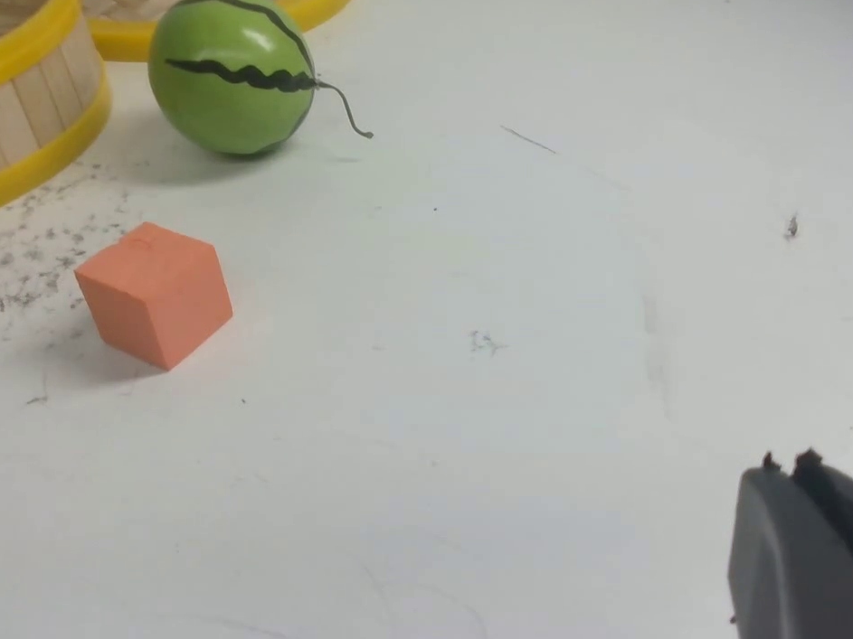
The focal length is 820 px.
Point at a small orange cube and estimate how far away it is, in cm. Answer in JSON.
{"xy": [156, 293], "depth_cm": 28.5}
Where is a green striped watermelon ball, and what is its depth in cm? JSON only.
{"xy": [230, 76], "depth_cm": 36.3}
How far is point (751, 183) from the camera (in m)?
0.385
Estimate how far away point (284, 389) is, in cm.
29.6
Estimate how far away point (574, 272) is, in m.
0.342
